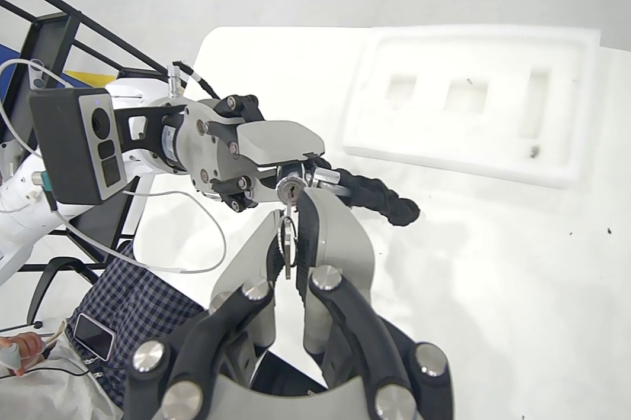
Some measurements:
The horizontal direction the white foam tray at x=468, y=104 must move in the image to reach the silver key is left.
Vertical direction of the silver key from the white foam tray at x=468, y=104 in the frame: down
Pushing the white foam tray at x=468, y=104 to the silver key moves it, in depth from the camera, closer
